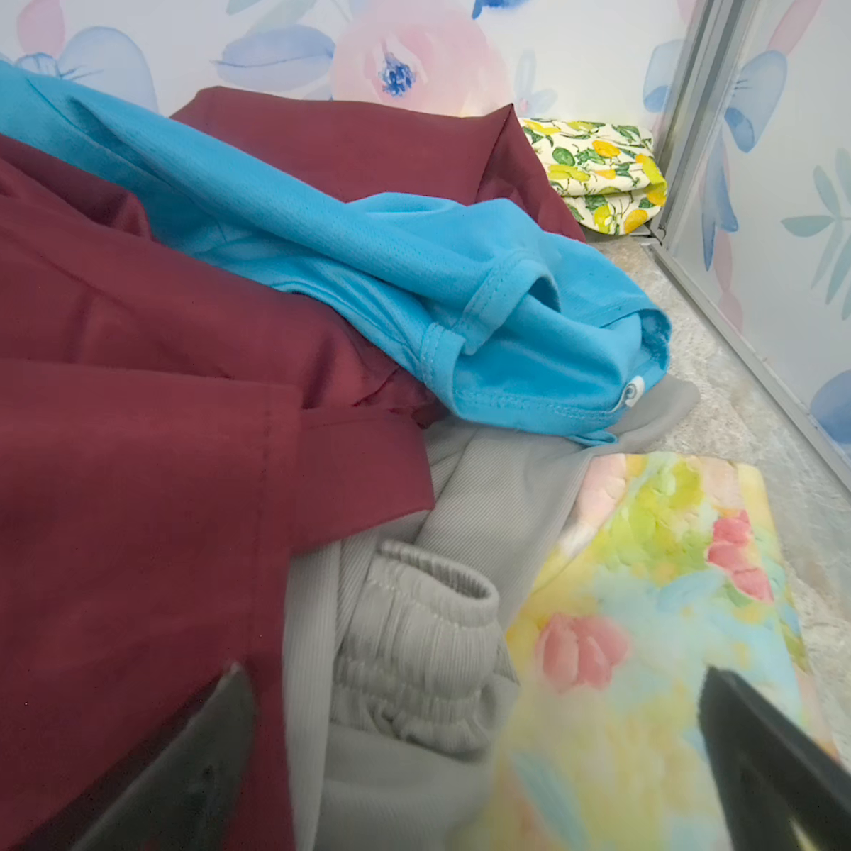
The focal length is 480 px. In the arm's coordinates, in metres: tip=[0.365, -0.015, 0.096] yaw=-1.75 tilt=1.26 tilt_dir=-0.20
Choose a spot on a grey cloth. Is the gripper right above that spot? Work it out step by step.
Grey cloth: at (421, 626)
Where the gripper would land: (461, 750)
Offset right in the picture ≈ -0.012 m
Offset up in the picture ≈ 0.020 m
Picture right, in the arm's axes = (cos(yaw), sin(yaw)) = (cos(-1.75), sin(-1.75)) = (-0.178, -0.984)
Picture up, in the arm's axes = (-sin(yaw), cos(yaw)) = (0.984, -0.178)
Move = offset right × picture right + offset up × picture up = -0.012 × (-0.178, -0.984) + 0.020 × (0.984, -0.178) = (0.022, 0.008) m
Target = tip + move = (0.365, -0.015) + (0.022, 0.008) = (0.387, -0.007) m
Length of the move = √(0.022² + 0.008²) = 0.023 m
Lined up (within 0.02 m)? 0.023 ≥ 0.02, so no
